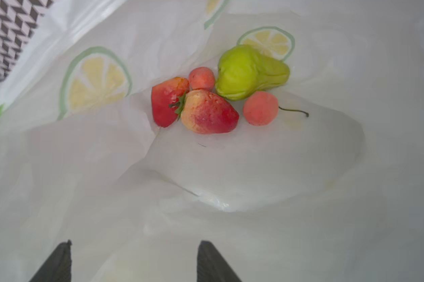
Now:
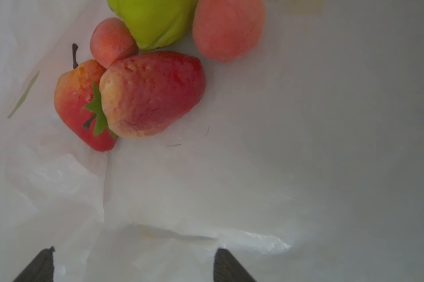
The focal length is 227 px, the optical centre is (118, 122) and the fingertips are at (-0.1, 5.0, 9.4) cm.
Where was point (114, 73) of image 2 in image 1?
[201, 93]
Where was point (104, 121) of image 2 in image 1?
[181, 110]
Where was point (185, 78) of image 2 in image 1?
[229, 117]
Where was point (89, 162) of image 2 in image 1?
[152, 125]
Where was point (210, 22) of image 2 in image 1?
[254, 102]
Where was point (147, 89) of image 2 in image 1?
[212, 110]
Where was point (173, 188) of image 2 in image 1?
[190, 163]
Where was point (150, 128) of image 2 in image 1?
[202, 127]
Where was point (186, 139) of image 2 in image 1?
[210, 146]
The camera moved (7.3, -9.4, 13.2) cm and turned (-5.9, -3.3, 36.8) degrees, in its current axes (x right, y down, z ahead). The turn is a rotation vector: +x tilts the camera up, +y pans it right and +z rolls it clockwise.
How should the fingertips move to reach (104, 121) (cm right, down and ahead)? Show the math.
Same point in image 1: (181, 110)
Lens distortion: small
With the camera's turn undone = (181, 110) rotated by (5.9, 3.3, -36.8) degrees = (168, 47)
Shift in y = 47 - 121 = -74 px
Pixels from centre = 47 - 122 = -75 px
Depth = (focal length * move down - pixels from centre * move ahead) / shift = (227 * (-9.4) - (-75) * 13.2) / (-74) = (-2133.8 - (-990)) / (-74) = -1143.8 / (-74) = 15.5 cm
Right of the camera = (x - centre x) * depth / focal length = (104 - 118) * 15.5 / 227 = -1.0 cm
Down from the camera = (y - centre y) * depth / focal length = (121 - 122) * 15.5 / 227 = -0.1 cm
From the fingertips = (right, down, depth) - fingertips = (-1.0, -0.1, 15.5) - (-0.1, 5.0, 9.4) = (-0.9, -5.1, 6.1) cm
Between the fingers? no
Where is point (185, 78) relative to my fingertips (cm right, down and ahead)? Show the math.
Same point in image 1: (229, 117)
Lens distortion: small
With the camera's turn undone = (229, 117) rotated by (5.9, 3.3, -36.8) degrees = (213, 21)
Shift in y = 21 - 78 = -57 px
Pixels from centre = 21 - 122 = -101 px
Depth = (focal length * move down - pixels from centre * move ahead) / shift = (227 * (-9.4) - (-101) * 13.2) / (-57) = (-2133.8 - (-1333.2)) / (-57) = -800.6 / (-57) = 14.0 cm
Right of the camera = (x - centre x) * depth / focal length = (185 - 118) * 14.0 / 227 = 4.1 cm
Down from the camera = (y - centre y) * depth / focal length = (78 - 122) * 14.0 / 227 = -2.7 cm
From the fingertips = (right, down, depth) - fingertips = (4.1, -2.7, 14.0) - (-0.1, 5.0, 9.4) = (4.2, -7.7, 4.6) cm
Between the fingers? no
